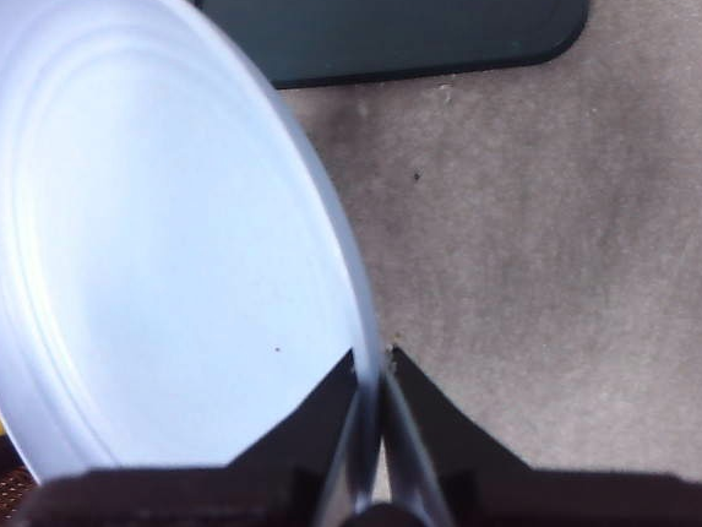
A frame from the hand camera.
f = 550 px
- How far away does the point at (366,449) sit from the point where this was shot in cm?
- approx. 11.5cm
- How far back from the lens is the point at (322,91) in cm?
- approx. 33.2cm
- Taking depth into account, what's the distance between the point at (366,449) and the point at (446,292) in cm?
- approx. 16.8cm
